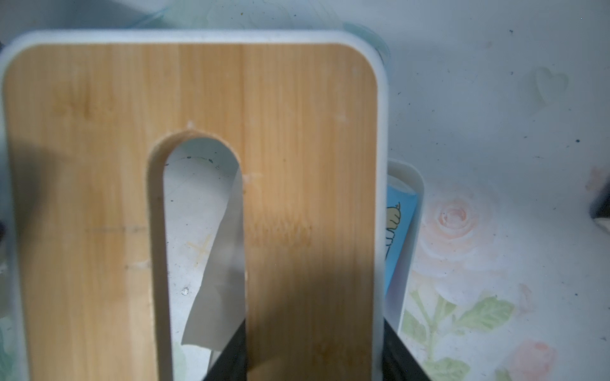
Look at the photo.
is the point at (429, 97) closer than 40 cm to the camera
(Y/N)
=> Y
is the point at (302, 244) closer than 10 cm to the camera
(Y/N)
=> Y
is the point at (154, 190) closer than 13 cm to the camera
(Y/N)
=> Y
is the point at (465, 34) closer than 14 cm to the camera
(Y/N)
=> N
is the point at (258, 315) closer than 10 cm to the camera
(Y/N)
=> Y
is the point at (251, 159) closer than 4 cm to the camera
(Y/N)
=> N
